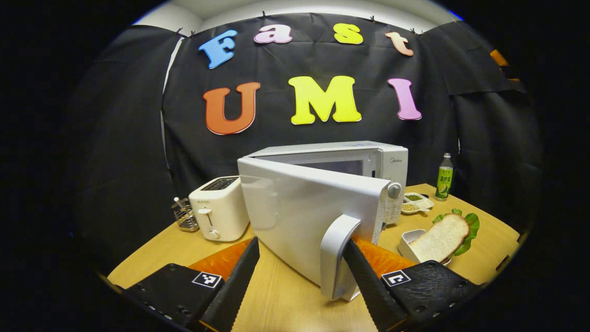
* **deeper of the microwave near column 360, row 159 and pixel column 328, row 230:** The microwave near column 360, row 159
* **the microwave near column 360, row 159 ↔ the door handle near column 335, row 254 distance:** 0.281 meters
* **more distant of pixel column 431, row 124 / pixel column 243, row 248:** Pixel column 431, row 124
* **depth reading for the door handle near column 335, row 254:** 0.118 meters
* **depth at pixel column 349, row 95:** 0.718 meters
